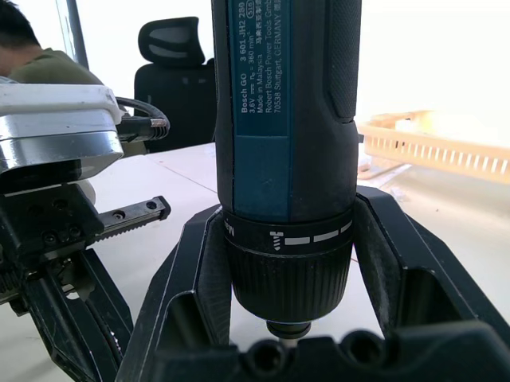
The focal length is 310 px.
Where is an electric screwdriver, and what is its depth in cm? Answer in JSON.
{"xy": [288, 53], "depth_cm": 6.4}
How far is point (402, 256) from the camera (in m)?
0.06
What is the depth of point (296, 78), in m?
0.07
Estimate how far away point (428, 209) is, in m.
0.38
